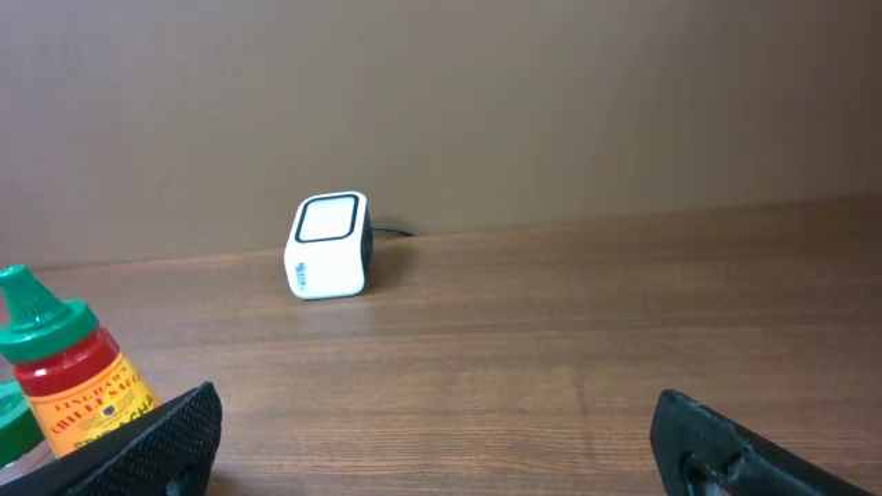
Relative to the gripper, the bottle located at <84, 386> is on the left.
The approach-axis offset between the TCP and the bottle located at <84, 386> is 11 cm.
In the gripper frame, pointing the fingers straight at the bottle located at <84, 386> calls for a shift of 19 cm left and 9 cm down.
